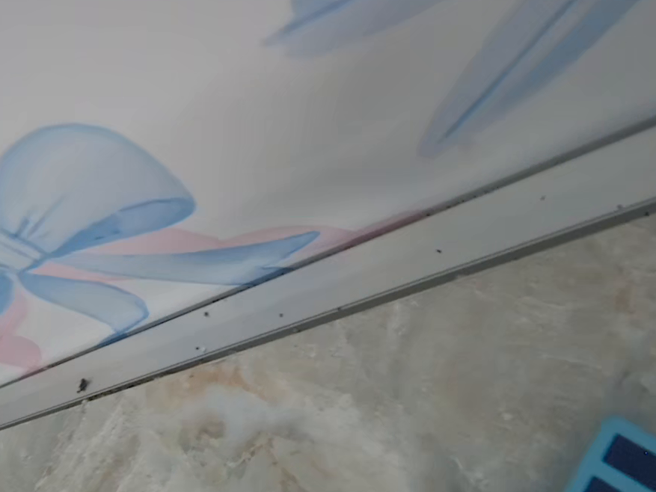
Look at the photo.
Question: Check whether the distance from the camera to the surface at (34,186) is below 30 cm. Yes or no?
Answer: Yes

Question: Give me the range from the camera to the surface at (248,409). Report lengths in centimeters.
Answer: Approximately 19.3 cm

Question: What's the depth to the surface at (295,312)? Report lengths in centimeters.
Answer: Approximately 20.8 cm

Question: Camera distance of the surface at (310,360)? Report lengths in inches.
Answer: Approximately 7.4 in

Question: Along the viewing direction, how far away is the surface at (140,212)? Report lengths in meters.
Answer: Approximately 0.164 m

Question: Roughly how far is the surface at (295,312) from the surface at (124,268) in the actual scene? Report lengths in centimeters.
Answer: Approximately 7.2 cm

